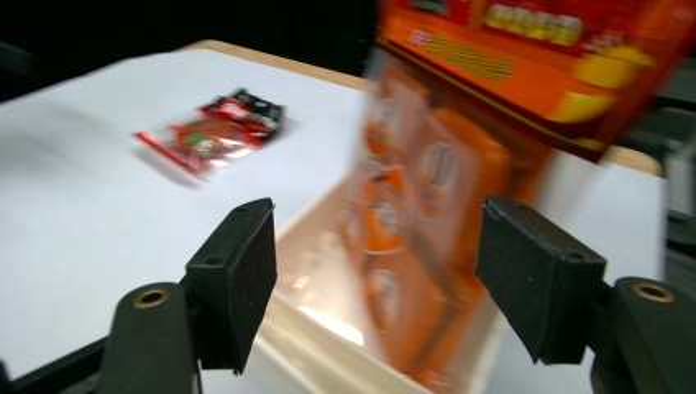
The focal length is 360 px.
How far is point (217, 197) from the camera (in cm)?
35.2
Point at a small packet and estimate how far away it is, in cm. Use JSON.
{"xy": [235, 123], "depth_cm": 43.1}
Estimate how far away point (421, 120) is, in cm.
18.4
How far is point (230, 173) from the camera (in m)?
0.381
